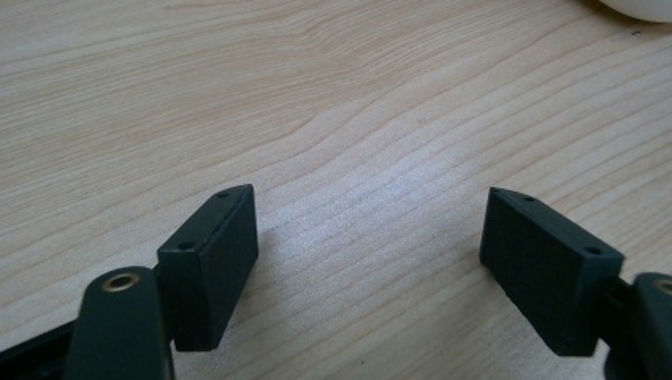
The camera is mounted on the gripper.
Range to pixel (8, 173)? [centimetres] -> 14.0 centimetres
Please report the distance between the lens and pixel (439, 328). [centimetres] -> 12.5 centimetres
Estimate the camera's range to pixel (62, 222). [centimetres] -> 13.3 centimetres
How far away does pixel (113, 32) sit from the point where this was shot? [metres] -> 0.175 metres
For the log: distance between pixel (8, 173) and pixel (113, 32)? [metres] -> 0.084 metres
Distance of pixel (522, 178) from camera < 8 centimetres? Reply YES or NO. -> NO
